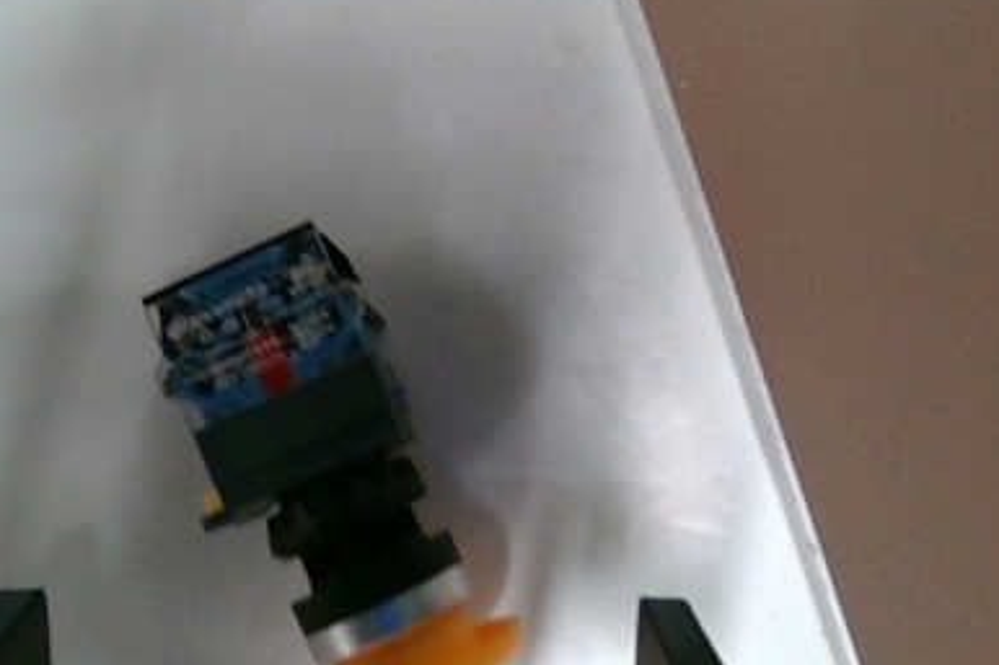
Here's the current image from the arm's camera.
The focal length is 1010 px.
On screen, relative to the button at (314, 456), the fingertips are lower.
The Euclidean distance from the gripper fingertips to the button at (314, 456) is 2.8cm.
